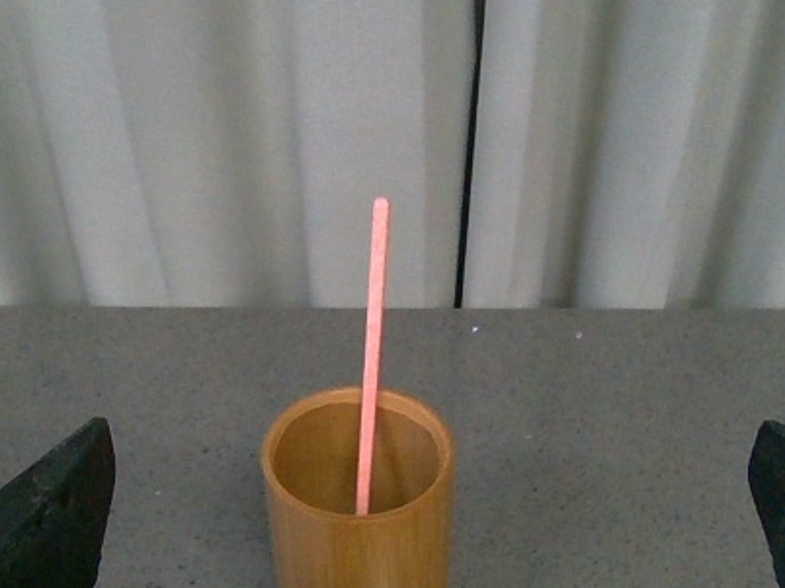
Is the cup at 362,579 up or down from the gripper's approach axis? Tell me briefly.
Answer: You'd move down.
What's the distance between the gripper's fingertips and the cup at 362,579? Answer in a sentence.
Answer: The straight-line distance between the gripper tips and the cup at 362,579 is 0.229 m.
